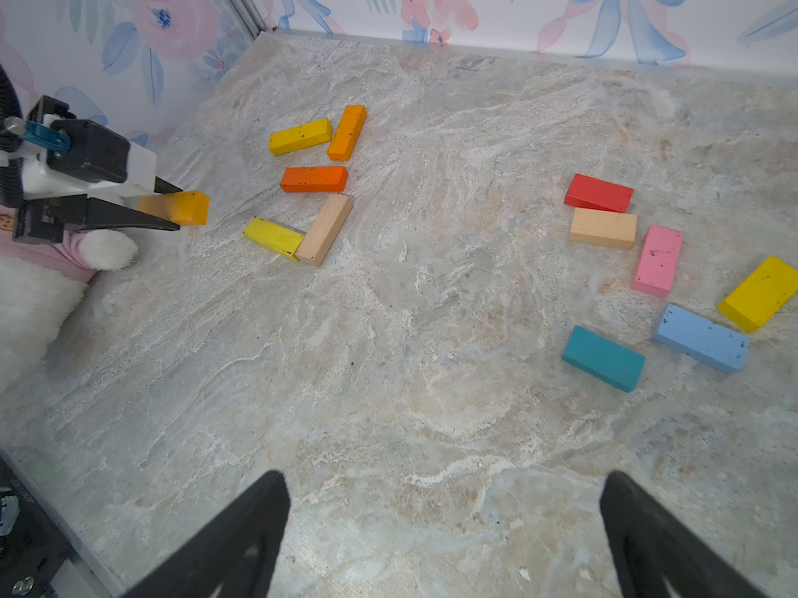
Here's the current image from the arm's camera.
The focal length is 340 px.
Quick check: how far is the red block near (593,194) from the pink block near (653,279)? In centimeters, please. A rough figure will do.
Looks like 10 centimeters.

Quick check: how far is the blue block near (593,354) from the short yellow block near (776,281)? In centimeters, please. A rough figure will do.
Looks like 16 centimeters.

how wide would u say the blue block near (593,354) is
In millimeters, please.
Around 32 millimeters, I'd say.

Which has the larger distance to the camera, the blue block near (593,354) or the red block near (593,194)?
It's the red block.

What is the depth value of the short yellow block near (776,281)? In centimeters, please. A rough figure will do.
That's 28 centimeters.

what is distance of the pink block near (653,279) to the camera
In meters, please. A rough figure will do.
About 0.30 meters from the camera.

